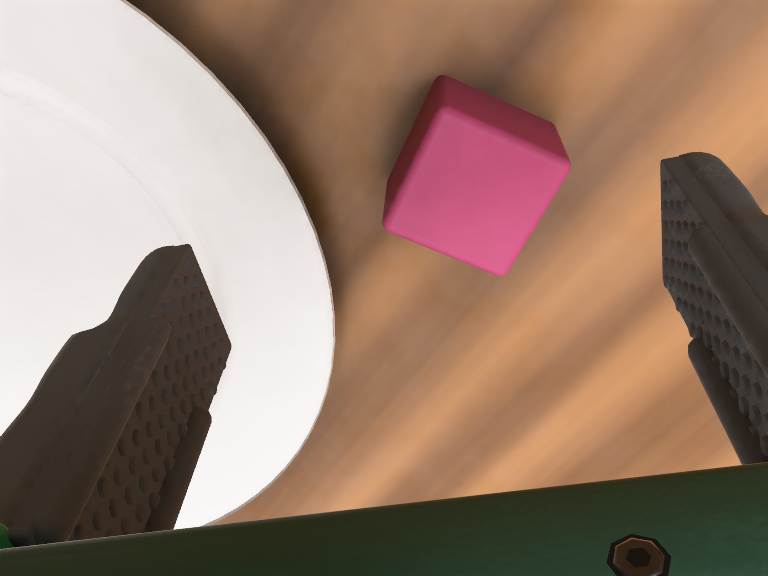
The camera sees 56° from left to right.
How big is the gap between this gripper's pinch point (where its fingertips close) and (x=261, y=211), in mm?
95

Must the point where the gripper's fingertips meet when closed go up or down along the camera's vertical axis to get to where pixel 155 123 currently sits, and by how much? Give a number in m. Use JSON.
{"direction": "up", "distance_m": 0.044}

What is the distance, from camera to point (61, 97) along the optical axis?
220 mm

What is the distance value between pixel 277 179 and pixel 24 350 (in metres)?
0.135

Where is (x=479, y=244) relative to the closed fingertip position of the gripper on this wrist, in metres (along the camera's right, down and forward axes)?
(0.019, -0.007, 0.063)

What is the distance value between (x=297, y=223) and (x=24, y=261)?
10.6cm

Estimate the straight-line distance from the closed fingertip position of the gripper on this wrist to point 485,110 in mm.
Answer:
73

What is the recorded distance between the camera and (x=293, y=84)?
8.97 inches

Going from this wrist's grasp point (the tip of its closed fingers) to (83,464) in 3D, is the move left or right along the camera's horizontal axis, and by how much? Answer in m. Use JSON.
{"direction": "left", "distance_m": 0.050}

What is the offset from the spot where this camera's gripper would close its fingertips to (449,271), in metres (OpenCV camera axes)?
(0.015, 0.000, 0.108)

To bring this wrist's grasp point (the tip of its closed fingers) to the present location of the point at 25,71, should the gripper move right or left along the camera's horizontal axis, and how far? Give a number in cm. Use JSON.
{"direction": "left", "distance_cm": 11.4}

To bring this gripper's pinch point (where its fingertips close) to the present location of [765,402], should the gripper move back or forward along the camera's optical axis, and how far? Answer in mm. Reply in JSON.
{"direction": "back", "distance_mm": 54}

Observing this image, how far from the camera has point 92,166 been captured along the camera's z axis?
0.241 meters

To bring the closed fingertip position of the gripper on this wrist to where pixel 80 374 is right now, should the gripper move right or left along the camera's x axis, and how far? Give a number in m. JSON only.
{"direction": "left", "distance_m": 0.057}

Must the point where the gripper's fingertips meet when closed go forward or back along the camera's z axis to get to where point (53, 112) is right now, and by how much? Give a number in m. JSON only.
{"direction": "forward", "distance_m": 0.076}

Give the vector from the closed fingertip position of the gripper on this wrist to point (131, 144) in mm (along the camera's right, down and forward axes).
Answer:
(-87, -39, 73)

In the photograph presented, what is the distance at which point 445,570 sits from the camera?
0.061 m

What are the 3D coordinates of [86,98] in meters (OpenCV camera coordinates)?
(-0.089, -0.057, 0.218)

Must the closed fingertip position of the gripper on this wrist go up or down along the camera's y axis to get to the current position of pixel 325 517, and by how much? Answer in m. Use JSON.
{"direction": "down", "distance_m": 0.027}

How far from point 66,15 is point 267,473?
182 mm
